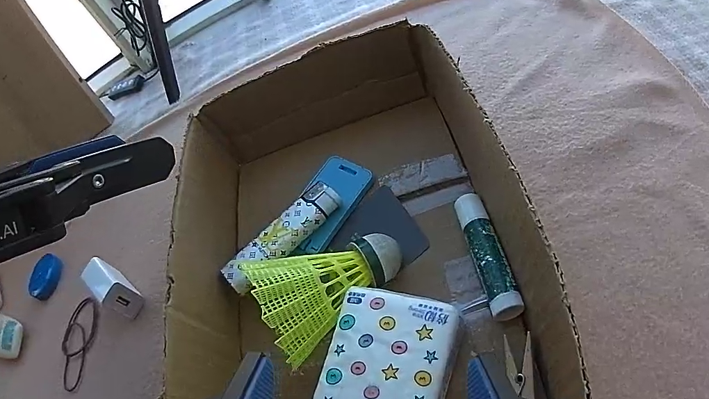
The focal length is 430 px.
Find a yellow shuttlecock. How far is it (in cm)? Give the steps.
Pixel: (298, 290)
Edges: (262, 318), (400, 254)
Apparent size = √((400 − 262)² + (318 − 254)²) = 152 px
Real size ≈ 7.7 cm
Distance = focal length × real size / apparent size = 430 × 7.7 / 152 = 21.8 cm
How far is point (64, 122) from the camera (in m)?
0.443
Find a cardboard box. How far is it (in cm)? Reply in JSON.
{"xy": [384, 99], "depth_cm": 29.1}
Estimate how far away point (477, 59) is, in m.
0.307
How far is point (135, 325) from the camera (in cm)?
28.8
